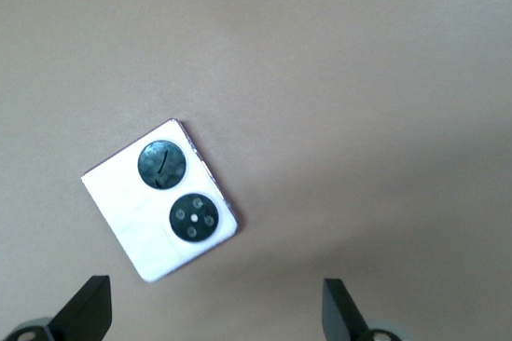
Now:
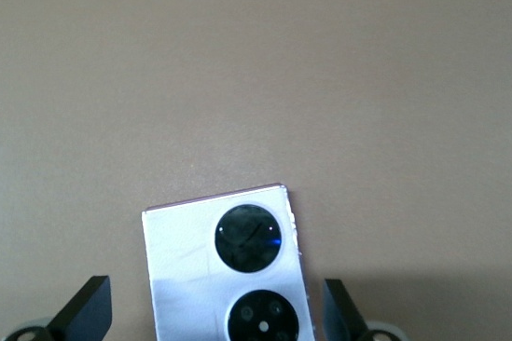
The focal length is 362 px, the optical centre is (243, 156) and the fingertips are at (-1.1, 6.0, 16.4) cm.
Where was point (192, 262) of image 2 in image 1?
[130, 196]
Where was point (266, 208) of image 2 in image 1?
[166, 139]
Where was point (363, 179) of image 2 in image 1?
[232, 93]
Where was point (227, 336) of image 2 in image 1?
[173, 234]
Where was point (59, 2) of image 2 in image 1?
out of view
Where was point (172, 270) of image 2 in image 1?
[119, 207]
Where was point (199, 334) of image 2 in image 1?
[154, 240]
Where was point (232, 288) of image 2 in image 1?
[164, 202]
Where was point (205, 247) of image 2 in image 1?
[135, 183]
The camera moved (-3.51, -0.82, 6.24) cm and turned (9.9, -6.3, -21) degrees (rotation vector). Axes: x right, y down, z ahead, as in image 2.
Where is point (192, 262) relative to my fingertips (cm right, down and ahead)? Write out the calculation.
Same point in image 1: (130, 196)
Lens distortion: small
With the camera's turn undone = (130, 196) rotated by (-9.9, 6.3, 21) degrees = (151, 221)
Disparity in x = 151 - 192 = -41 px
Pixels from centre = 151 - 243 = -92 px
Depth = (focal length · move right - pixels from centre · move ahead) / disparity = (362 · (-3.51) - (-92) · 6.24) / (-41) = (-1270.62 - (-574.08)) / (-41) = -696.54 / (-41) = 17.0 cm
Right of the camera = (x - centre x) · depth / focal length = (192 - 243) · 17.0 / 362 = -2.4 cm
Down from the camera = (y - centre y) · depth / focal length = (262 - 156) · 17.0 / 362 = 5.0 cm
Offset = (right, down, depth) - fingertips = (-2.4, 5.0, 17.0) - (-1.1, 6.0, 16.4) = (-1.3, -1.0, 0.6) cm
Between the fingers? maybe
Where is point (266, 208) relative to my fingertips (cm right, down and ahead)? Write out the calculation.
Same point in image 1: (166, 139)
Lens distortion: small
With the camera's turn undone = (166, 139) rotated by (-9.9, 6.3, 21) degrees = (206, 181)
Disparity in x = 206 - 266 = -60 px
Pixels from centre = 206 - 243 = -37 px
Depth = (focal length · move right - pixels from centre · move ahead) / disparity = (362 · (-3.51) - (-37) · 6.24) / (-60) = (-1270.62 - (-230.88)) / (-60) = -1039.74 / (-60) = 17.3 cm
Right of the camera = (x - centre x) · depth / focal length = (266 - 243) · 17.3 / 362 = 1.1 cm
Down from the camera = (y - centre y) · depth / focal length = (208 - 156) · 17.3 / 362 = 2.5 cm
Offset = (right, down, depth) - fingertips = (1.1, 2.5, 17.3) - (-1.1, 6.0, 16.4) = (2.2, -3.5, 0.9) cm
Between the fingers? no
